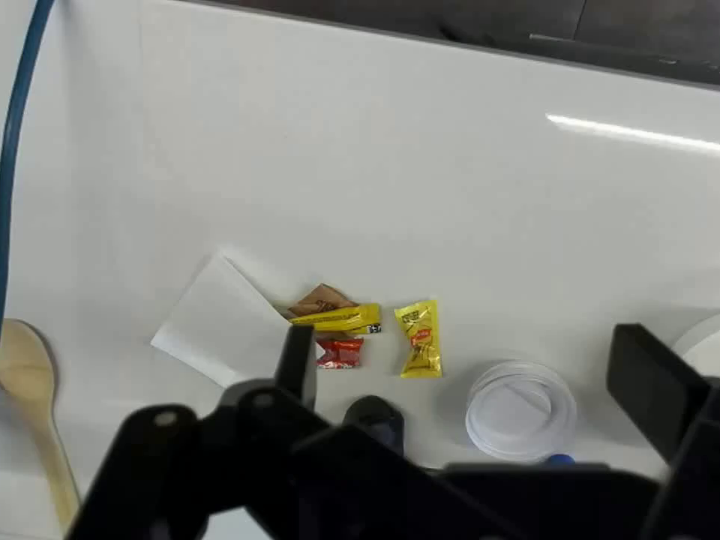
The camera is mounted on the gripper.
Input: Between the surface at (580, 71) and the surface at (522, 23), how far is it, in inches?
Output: 34.5 in
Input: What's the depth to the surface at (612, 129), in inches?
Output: 15.5 in
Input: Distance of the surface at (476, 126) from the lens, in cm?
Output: 39.9 cm
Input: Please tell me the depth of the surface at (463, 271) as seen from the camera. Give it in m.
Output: 0.453 m
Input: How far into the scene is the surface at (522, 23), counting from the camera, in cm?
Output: 114.7 cm
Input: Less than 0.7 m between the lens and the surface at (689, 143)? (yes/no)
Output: yes
